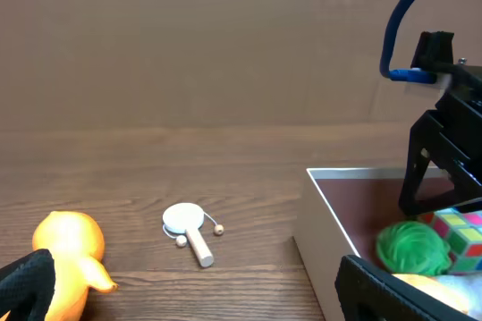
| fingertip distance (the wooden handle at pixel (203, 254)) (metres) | 0.209 |
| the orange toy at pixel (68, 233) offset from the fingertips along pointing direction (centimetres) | 13.6 |
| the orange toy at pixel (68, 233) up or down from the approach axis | down |
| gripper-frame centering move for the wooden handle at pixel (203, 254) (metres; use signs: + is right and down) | (0.005, 0.142) |
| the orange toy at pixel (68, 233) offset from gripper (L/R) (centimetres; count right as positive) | -11.8 |
